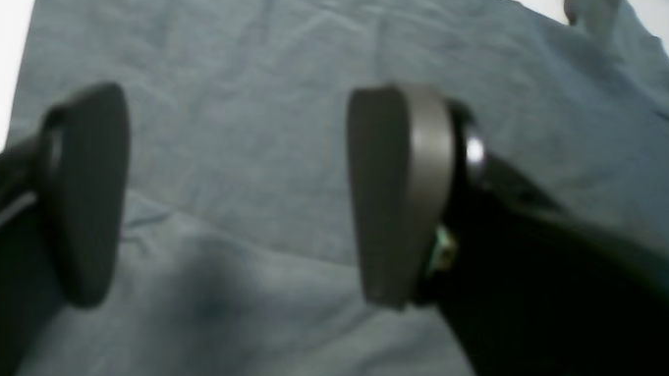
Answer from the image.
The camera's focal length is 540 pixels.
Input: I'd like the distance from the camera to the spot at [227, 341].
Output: 0.206 meters.
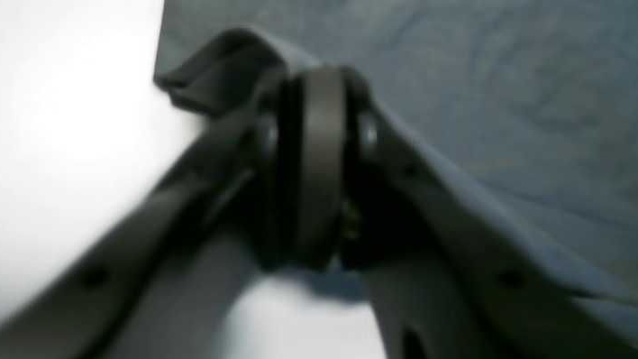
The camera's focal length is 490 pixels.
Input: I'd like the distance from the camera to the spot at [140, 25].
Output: 0.167 meters.
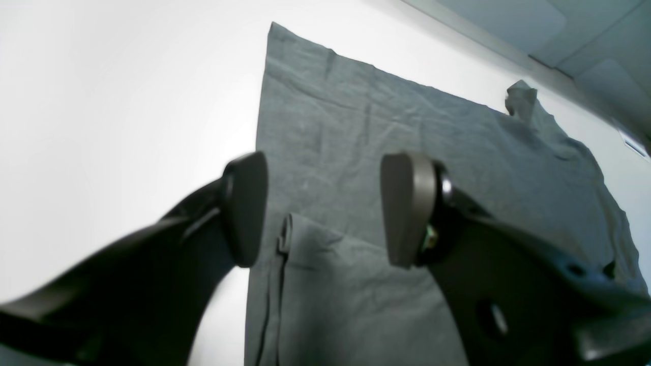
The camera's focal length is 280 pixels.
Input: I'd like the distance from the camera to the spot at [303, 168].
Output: 0.238 meters.
